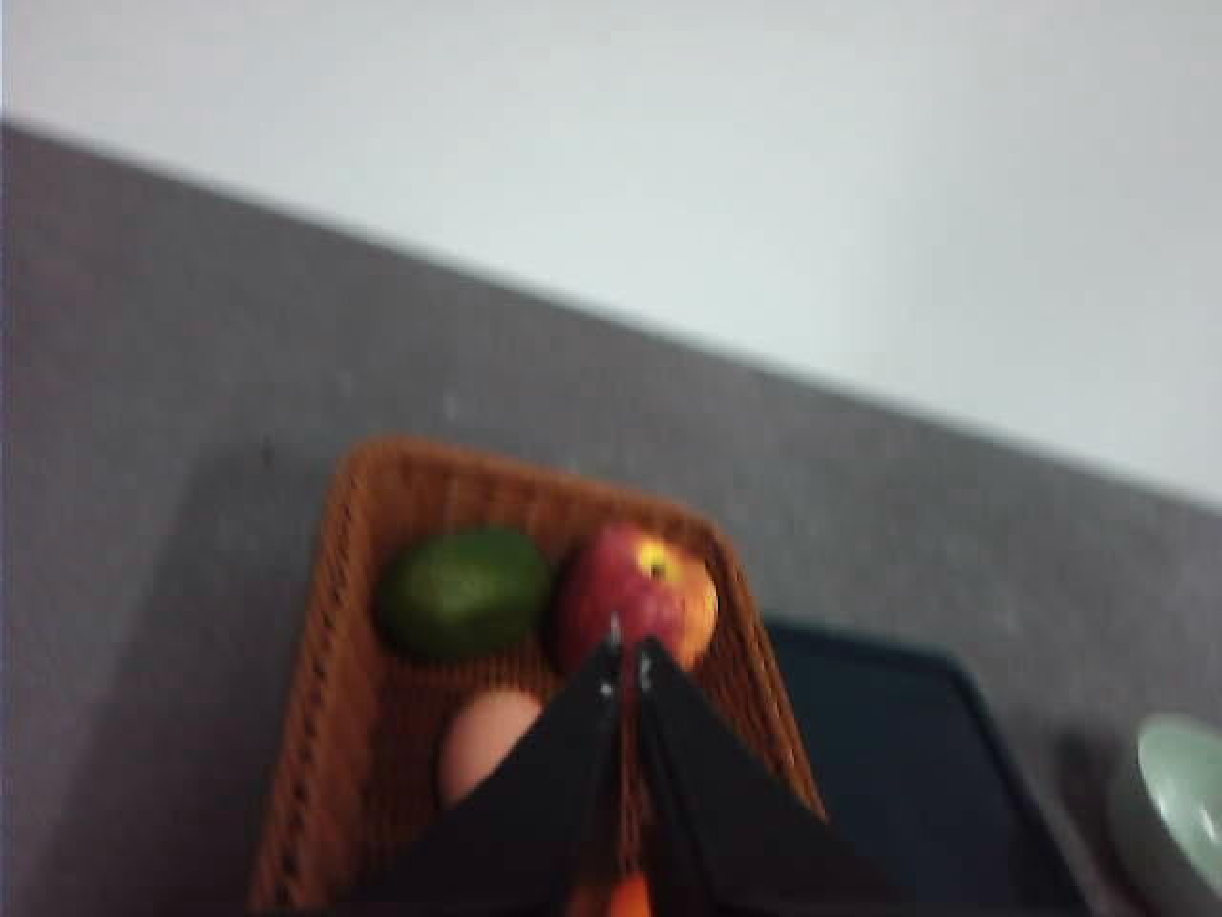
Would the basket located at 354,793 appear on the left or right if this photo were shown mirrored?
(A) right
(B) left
A
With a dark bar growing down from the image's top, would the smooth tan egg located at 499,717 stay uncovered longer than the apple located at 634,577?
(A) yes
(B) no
A
